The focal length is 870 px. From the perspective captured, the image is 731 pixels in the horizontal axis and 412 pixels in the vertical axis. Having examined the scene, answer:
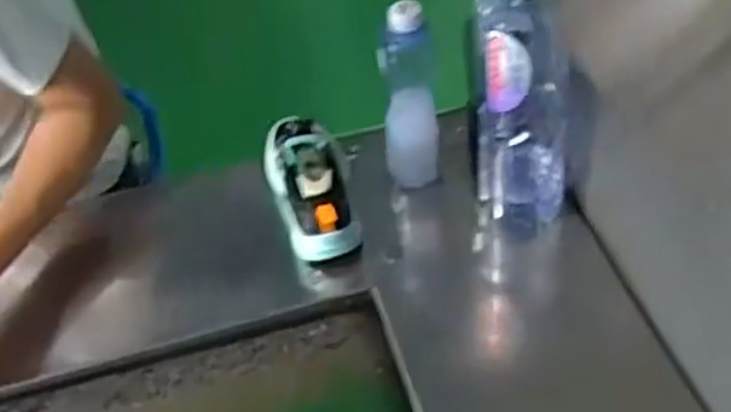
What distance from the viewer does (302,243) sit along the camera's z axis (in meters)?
0.928

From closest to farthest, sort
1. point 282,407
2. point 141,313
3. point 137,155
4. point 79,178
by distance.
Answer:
point 282,407 → point 79,178 → point 141,313 → point 137,155

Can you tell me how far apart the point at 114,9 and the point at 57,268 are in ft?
3.450

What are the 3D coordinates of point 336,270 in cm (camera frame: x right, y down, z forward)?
(-3.1, 6.9, 94.2)

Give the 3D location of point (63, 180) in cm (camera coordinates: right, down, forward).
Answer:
(-31.7, -2.7, 93.1)

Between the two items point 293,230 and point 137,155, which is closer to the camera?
point 293,230

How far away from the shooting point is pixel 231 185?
1008 mm

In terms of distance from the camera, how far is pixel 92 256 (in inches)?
37.95

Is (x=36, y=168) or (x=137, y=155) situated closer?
(x=36, y=168)

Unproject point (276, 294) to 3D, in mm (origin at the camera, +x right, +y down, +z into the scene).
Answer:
(-105, 104, 1029)

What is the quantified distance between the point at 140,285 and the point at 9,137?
25.0 centimetres

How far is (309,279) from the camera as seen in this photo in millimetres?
936

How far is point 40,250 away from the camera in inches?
41.78

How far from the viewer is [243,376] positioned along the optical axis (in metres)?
0.872

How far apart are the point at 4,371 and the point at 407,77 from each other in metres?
0.527

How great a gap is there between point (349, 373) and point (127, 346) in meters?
0.418

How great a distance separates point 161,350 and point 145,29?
1.175m

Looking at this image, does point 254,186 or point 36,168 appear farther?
point 254,186

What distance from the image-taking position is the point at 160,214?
1.016 m

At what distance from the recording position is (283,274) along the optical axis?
1.022 metres

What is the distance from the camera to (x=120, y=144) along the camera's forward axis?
125.2 cm

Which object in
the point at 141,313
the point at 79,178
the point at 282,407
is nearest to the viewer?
the point at 282,407

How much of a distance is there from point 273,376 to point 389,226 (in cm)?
26.4
